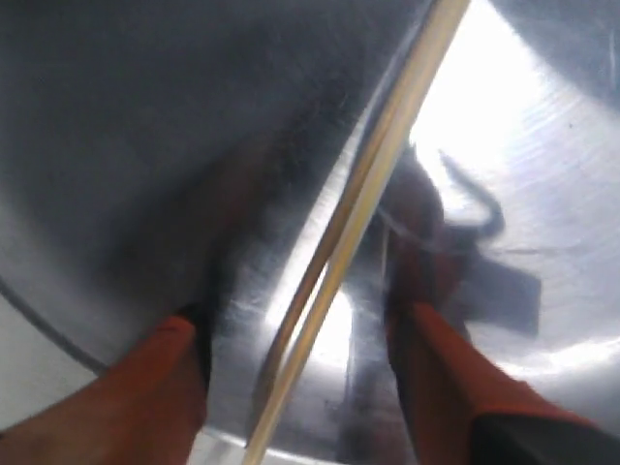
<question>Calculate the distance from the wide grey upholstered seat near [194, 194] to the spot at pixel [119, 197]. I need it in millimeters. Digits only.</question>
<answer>Not found.</answer>
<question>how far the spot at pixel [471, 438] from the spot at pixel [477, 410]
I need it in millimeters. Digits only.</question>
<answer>5</answer>
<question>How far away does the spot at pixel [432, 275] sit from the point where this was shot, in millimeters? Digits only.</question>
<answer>117</answer>
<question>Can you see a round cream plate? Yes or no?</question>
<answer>No.</answer>
